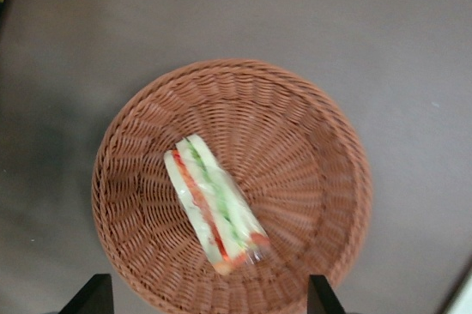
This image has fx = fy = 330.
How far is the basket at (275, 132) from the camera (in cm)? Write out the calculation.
Actual span ≈ 29.0 cm
Edges: (123, 277), (338, 109)
Span in the image = √((338 - 123)² + (277 - 109)²) = 273 px
Depth = focal length · actual span / span in the image = 330 · 29.0 / 273 = 35.1 cm
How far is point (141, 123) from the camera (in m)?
0.352
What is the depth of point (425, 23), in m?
0.363
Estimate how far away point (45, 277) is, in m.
0.429
